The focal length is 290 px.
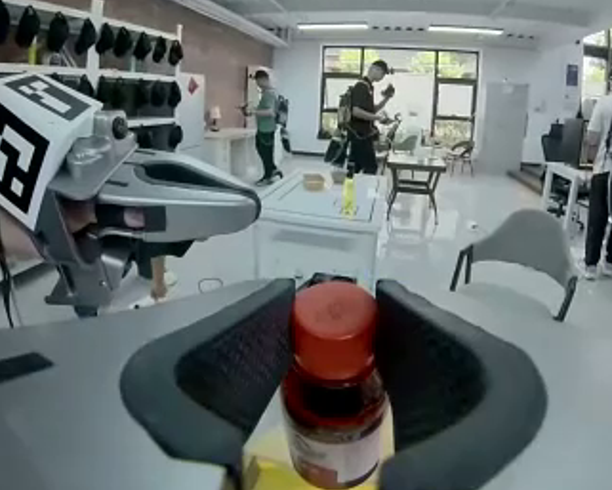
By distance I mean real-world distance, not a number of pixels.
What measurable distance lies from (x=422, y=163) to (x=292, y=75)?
3128 mm

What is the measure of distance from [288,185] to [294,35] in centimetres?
417.0

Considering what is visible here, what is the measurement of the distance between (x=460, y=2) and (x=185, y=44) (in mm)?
3975

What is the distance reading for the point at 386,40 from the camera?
12.734ft

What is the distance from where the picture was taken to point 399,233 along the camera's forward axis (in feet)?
9.604

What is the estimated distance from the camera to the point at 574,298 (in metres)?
1.712

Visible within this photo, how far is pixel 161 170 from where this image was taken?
219mm

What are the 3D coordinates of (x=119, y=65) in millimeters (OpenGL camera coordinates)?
(-1906, 1582, -2226)

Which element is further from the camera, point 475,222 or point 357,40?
point 357,40

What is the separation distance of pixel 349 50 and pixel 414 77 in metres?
1.247

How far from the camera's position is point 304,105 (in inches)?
185.84

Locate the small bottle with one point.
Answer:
[336, 408]

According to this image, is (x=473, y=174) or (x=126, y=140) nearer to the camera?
(x=126, y=140)

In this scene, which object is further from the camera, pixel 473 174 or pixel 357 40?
pixel 473 174

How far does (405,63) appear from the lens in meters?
4.029

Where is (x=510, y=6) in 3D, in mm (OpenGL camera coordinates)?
(2808, 3012, -2424)

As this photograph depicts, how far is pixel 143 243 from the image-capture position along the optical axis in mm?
225

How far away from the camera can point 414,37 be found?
3.759m
